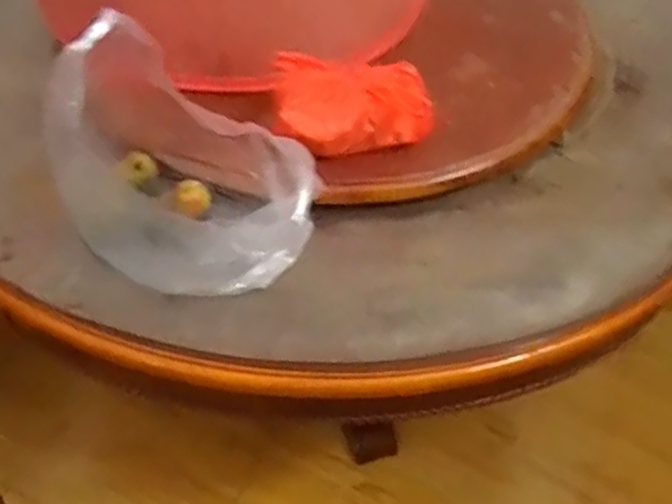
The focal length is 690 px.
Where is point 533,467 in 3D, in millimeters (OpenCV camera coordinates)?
(413, 451, 1451)

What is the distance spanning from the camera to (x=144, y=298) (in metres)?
0.733

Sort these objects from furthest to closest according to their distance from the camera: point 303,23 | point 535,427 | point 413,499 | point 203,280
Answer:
point 535,427, point 413,499, point 303,23, point 203,280

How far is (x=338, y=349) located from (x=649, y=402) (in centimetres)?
113.6

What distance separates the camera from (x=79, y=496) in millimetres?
1405

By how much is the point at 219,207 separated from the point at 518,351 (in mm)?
379

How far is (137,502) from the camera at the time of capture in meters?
1.393

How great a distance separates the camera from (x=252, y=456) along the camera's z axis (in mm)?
1396

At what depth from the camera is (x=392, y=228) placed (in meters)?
0.808

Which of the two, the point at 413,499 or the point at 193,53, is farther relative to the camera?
the point at 413,499

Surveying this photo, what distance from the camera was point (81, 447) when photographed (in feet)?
4.724

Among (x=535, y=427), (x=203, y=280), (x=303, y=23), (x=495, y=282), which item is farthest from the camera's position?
(x=535, y=427)

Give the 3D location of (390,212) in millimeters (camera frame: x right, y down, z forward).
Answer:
(64, -46, 820)

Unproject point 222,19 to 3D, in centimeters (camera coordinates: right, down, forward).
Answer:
(-13.7, -28.2, 84.1)

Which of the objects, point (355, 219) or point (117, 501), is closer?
point (355, 219)

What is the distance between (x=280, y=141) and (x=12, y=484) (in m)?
1.107

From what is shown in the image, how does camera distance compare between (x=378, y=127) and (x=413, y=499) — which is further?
(x=413, y=499)

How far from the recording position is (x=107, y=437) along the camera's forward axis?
1.444 metres

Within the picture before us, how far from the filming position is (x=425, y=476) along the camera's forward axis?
1344 millimetres

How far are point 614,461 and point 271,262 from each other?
1.072 meters

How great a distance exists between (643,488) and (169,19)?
1.263 metres

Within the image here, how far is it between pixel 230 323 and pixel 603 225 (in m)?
0.450

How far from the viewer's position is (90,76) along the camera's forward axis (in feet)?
2.413
